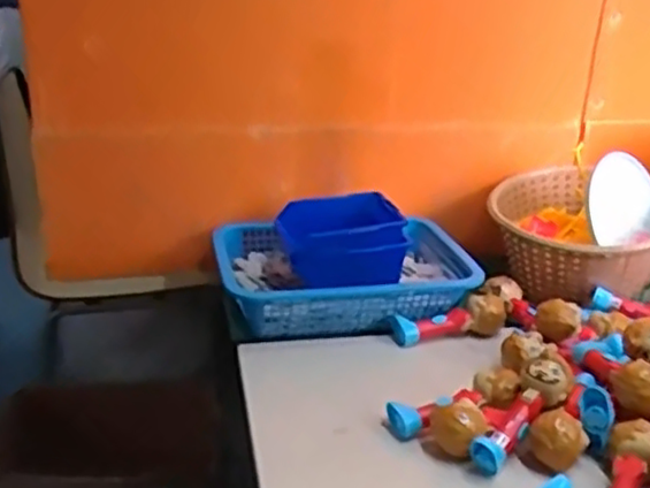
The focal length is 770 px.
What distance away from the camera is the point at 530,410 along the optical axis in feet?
2.168

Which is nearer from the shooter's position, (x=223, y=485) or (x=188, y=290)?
(x=223, y=485)

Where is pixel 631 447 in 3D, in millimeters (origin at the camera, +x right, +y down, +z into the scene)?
(247, 164, 620)

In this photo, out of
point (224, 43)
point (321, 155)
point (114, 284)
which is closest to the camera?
point (224, 43)

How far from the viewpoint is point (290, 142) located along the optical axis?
98.1cm

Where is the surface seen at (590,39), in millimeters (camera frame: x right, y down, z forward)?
(348, -268, 1004)

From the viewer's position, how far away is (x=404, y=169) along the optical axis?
104.9cm

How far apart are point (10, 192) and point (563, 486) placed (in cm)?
136.7

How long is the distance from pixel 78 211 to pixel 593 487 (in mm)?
655

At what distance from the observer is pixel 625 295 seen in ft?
2.938

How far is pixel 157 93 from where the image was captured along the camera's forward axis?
2.981 ft

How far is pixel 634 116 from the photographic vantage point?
1054mm

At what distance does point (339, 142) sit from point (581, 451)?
51.1cm

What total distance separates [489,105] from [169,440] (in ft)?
2.599

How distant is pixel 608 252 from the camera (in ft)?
2.809

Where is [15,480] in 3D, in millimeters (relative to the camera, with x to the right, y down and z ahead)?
(-479, 366, 1209)

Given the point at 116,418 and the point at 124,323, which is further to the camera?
the point at 124,323

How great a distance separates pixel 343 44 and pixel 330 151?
0.455ft

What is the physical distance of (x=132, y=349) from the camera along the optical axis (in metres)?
1.863

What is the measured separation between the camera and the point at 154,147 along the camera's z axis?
0.938 metres

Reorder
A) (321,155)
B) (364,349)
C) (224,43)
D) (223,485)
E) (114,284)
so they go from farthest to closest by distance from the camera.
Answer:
(114,284)
(223,485)
(321,155)
(224,43)
(364,349)

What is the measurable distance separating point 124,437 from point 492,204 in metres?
0.775
